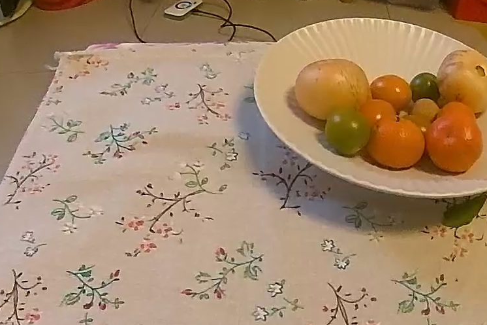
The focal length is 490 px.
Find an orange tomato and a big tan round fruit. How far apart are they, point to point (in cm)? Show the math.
Orange tomato: pixel (395, 146), depth ≈ 30.1 cm
Big tan round fruit: pixel (329, 87), depth ≈ 30.9 cm
Difference across the image ≈ 5.7 cm
Depth difference = 30.9 − 30.1 = 0.8 cm
Total distance = √(difference across the image² + depth difference²) = √(5.7² + 0.8²) = 5.8 cm
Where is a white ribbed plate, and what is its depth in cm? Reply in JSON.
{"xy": [402, 48], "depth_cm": 39.3}
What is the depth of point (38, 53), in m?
1.03
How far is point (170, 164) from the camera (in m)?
0.34
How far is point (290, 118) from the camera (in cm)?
32.5
